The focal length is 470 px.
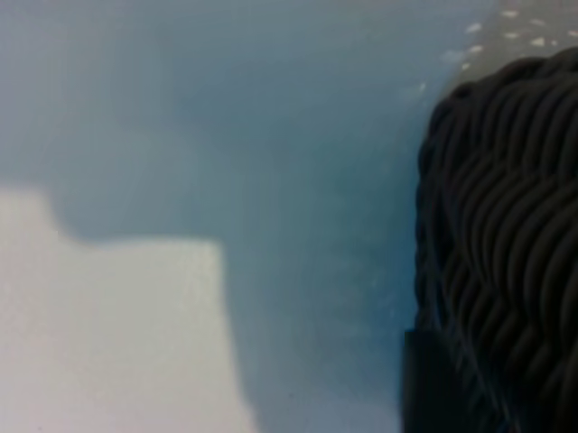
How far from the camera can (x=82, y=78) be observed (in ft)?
0.342

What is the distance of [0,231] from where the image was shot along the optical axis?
0.111 m

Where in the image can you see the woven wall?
(506, 226)

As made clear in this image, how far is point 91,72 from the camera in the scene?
0.104m

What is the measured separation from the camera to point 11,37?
0.100m
